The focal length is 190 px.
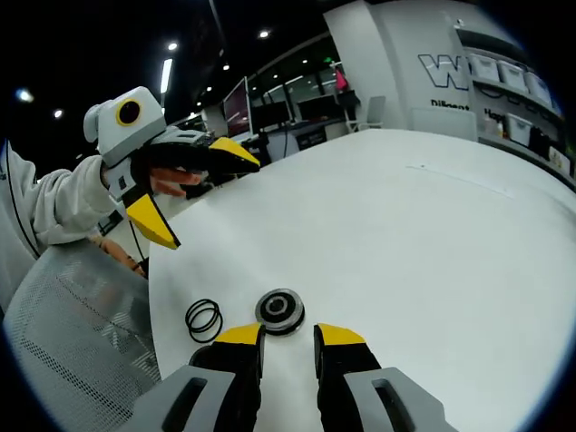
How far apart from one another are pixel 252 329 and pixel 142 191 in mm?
127

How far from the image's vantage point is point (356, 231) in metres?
0.236

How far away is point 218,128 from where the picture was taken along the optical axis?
4700 millimetres

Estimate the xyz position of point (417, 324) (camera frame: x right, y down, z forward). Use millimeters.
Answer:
(106, 86, 111)

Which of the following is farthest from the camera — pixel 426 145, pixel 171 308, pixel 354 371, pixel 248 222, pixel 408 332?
pixel 426 145

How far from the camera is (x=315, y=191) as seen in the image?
371 millimetres

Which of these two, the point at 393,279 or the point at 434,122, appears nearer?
the point at 393,279

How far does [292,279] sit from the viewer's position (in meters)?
0.196

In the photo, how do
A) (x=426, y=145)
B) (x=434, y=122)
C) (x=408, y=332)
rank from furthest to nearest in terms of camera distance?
(x=434, y=122), (x=426, y=145), (x=408, y=332)

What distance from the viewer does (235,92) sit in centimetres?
65.9

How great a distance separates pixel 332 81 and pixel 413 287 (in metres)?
3.734

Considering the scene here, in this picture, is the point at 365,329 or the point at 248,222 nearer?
the point at 365,329

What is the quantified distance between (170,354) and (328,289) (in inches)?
7.26

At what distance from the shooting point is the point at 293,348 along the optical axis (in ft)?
0.421

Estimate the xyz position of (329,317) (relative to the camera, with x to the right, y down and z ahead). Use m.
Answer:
(0.036, 0.087, 0.147)

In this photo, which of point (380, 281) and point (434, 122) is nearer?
point (380, 281)

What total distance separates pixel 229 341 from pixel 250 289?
12.2 cm

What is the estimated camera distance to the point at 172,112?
368.6cm

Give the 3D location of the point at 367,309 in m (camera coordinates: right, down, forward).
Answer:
(0.069, 0.080, 0.141)

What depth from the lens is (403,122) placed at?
172.4 centimetres

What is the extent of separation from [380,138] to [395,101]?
160.1cm

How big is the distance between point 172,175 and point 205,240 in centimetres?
16.3

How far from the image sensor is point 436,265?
152 mm
